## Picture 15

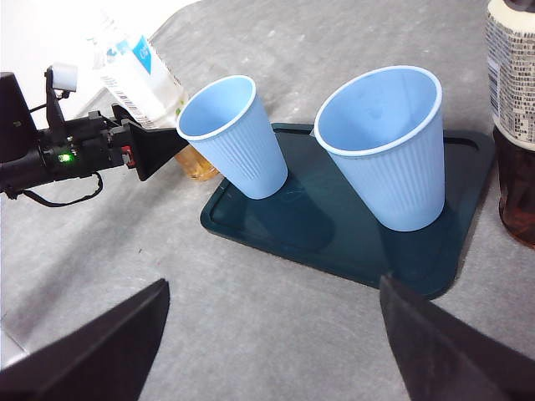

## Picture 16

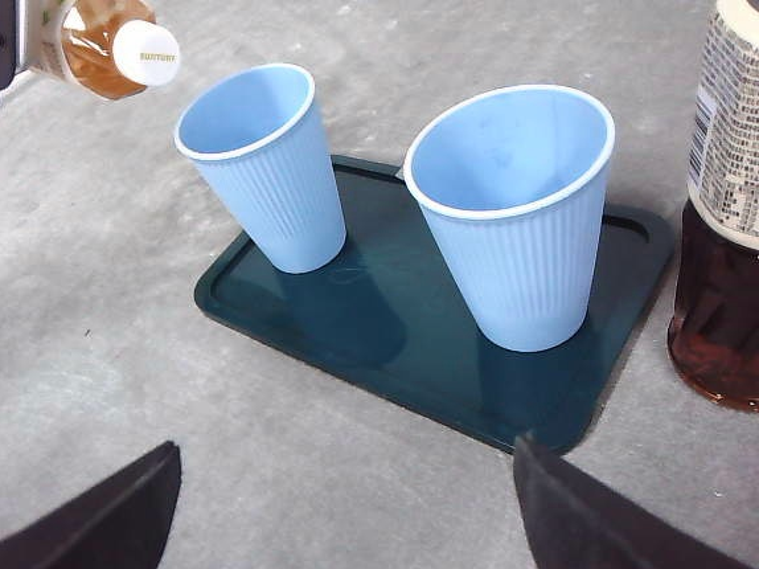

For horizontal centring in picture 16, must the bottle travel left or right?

right

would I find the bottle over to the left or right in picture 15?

right

